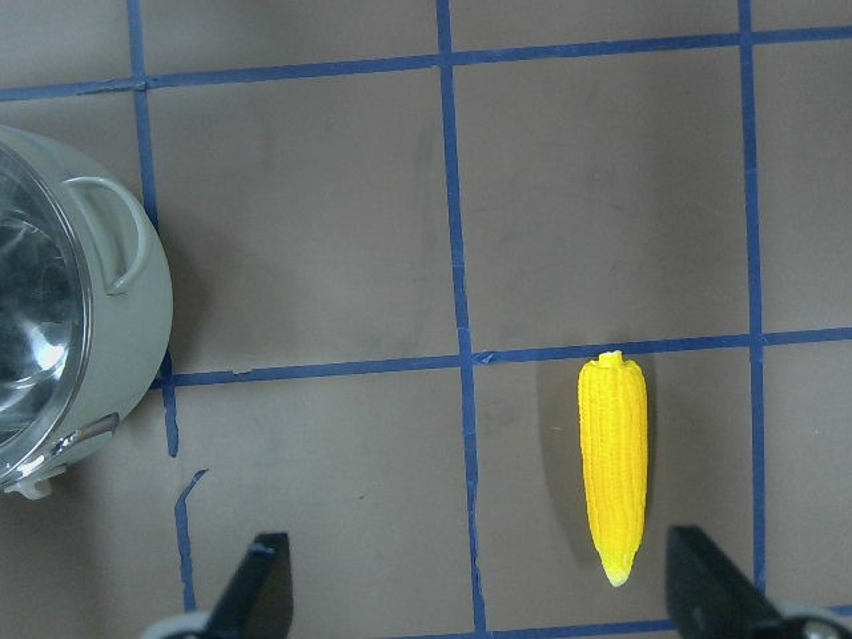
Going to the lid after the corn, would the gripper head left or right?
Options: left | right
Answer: left
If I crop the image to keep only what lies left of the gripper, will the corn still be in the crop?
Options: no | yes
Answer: no
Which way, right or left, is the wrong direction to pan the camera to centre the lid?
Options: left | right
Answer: right
